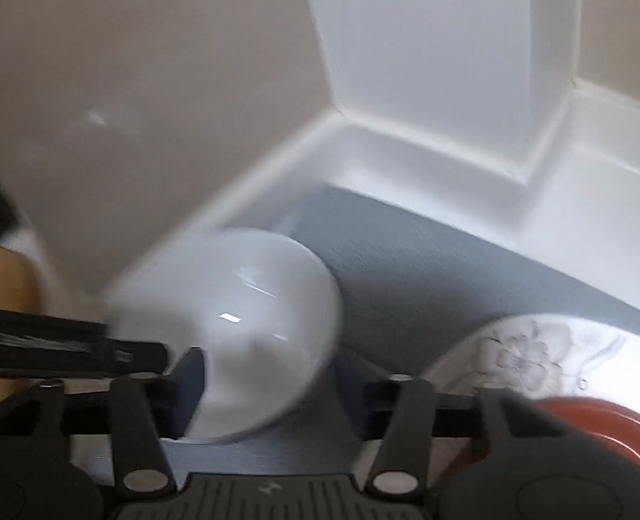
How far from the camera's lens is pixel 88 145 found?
0.188 meters

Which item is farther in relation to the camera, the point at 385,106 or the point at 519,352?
the point at 385,106

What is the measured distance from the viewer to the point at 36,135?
0.539 ft

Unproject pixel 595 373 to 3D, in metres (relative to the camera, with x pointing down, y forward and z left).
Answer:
(0.055, 0.176, -0.139)

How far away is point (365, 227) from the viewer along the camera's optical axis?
28.1 centimetres

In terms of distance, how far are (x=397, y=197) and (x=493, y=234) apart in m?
0.073

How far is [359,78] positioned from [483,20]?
4.18 inches

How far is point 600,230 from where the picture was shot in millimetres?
258

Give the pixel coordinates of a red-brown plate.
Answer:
[629,449]

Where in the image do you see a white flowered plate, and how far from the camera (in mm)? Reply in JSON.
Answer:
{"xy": [543, 352], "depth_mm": 186}

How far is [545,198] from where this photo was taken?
0.285 m

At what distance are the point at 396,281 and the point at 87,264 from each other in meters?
0.180

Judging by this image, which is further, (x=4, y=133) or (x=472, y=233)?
(x=472, y=233)

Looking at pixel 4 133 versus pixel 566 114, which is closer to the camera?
pixel 4 133

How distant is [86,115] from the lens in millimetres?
180

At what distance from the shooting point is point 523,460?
60 mm

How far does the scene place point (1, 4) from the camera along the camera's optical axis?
12.1 centimetres

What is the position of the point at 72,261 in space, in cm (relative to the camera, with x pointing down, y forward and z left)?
(0.1, 20.8, 13.6)

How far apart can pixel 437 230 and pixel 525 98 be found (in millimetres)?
102
